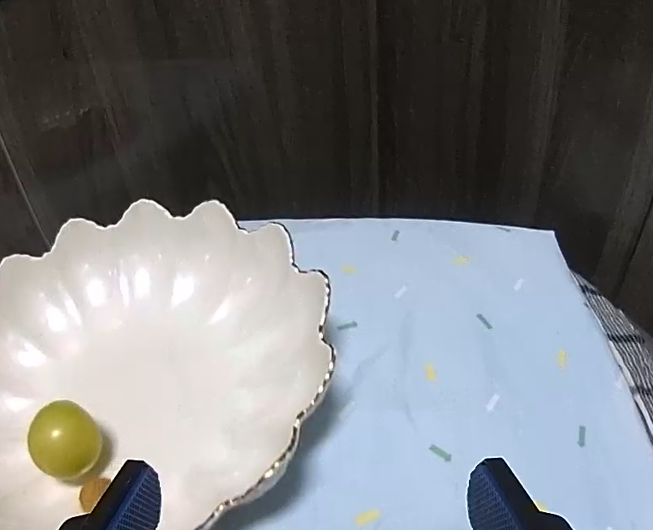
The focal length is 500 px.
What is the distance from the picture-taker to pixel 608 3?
11.93 inches

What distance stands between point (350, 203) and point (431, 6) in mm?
315

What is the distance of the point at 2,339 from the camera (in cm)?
32.1

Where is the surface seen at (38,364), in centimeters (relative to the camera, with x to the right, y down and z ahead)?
(-22.2, 7.1, 33.3)

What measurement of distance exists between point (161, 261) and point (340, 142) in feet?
1.131

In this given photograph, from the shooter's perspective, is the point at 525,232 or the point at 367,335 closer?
the point at 367,335

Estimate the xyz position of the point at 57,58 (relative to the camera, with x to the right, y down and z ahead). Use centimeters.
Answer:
(-25.2, -20.6, 40.0)

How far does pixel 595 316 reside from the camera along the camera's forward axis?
1.121 ft

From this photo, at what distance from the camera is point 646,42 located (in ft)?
0.954

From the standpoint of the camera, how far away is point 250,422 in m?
0.291

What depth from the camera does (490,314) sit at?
14.14 inches

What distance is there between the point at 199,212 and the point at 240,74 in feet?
0.740

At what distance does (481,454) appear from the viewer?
0.901ft

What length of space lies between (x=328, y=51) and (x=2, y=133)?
1.215ft

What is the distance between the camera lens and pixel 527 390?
30.6 centimetres

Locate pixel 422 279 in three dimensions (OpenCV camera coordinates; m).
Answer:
(0.076, 0.011, 0.392)

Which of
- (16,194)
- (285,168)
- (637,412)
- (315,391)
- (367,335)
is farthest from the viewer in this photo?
(285,168)

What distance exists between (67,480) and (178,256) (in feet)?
0.617

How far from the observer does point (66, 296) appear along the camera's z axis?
1.183 feet

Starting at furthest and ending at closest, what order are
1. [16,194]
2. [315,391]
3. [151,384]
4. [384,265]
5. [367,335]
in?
[16,194] > [384,265] > [367,335] > [151,384] > [315,391]

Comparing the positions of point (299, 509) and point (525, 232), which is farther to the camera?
point (525, 232)

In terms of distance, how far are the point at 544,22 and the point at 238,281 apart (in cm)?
33.7
